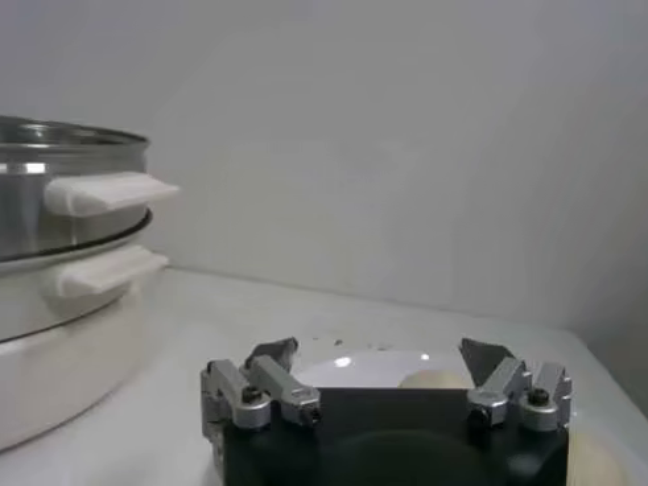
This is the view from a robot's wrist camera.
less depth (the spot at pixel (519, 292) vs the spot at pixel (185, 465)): The spot at pixel (185, 465)
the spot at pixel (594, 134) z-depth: 54.0 cm
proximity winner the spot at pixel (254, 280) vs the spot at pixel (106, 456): The spot at pixel (106, 456)
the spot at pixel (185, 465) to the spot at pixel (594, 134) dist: 59.2 cm
